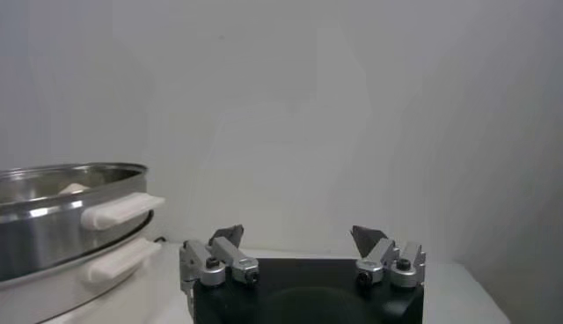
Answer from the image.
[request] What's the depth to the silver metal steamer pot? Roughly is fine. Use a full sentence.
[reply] The z-distance from the camera to the silver metal steamer pot is 288 mm.
